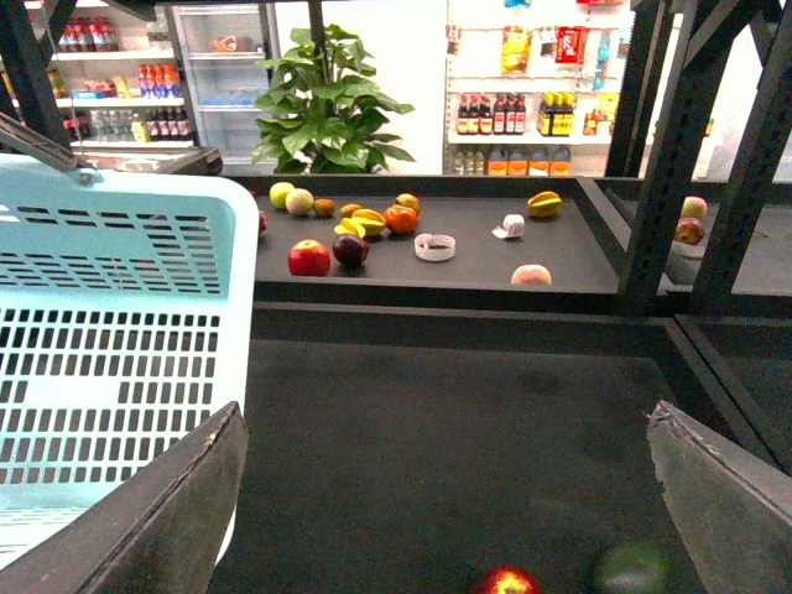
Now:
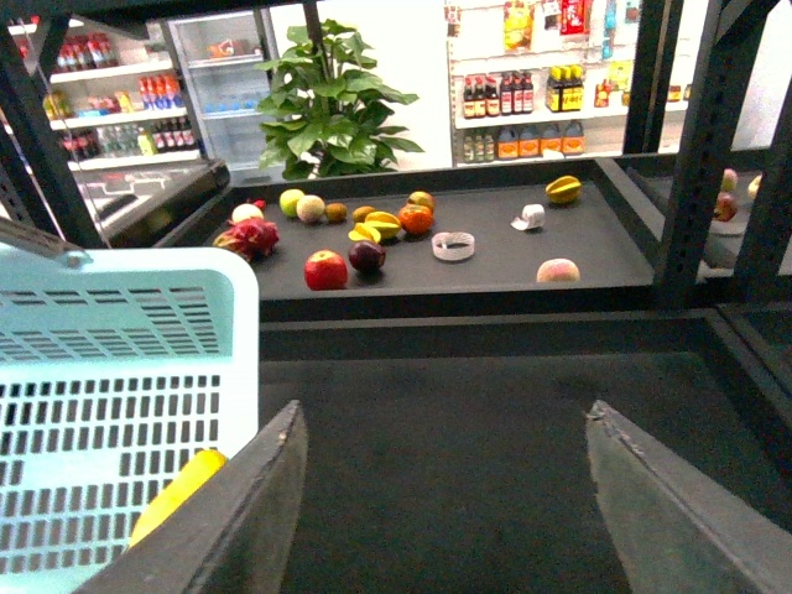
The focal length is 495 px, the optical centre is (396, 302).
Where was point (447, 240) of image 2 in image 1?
[429, 241]
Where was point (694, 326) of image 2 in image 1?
[653, 333]
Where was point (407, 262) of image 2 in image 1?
[389, 259]
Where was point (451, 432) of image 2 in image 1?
[416, 413]
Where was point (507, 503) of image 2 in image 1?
[464, 479]
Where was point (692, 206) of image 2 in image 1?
[656, 218]
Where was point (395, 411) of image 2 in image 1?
[365, 391]
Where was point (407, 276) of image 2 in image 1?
[388, 270]
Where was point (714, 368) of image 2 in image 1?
[667, 372]
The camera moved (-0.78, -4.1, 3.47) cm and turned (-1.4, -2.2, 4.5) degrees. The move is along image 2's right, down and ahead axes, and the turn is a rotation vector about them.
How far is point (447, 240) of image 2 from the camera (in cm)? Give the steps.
Same point in image 1: (429, 241)
Lens distortion: small
With the camera's turn undone = (429, 241) rotated by (1.4, 2.2, -4.5) degrees = (443, 225)
Disparity in y = 225 − 240 = -15 px
Pixels from centre = 225 − 302 = -77 px
Depth = (focal length × move down − pixels from centre × move ahead) / disparity = (495 × (-4.1) − (-77) × 3.47) / (-15) = (-2029.5 − (-267.19)) / (-15) = -1762.31 / (-15) = 117.5 cm
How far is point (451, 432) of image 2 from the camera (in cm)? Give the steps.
Same point in image 1: (416, 413)
Lens distortion: small
With the camera's turn undone = (416, 413) rotated by (1.4, 2.2, -4.5) degrees = (443, 398)
Disparity in y = 398 − 432 = -34 px
Pixels from centre = 398 − 302 = 96 px
Depth = (focal length × move down − pixels from centre × move ahead) / disparity = (495 × (-4.1) − 96 × 3.47) / (-34) = (-2029.5 − 333.12) / (-34) = -2362.62 / (-34) = 69.5 cm
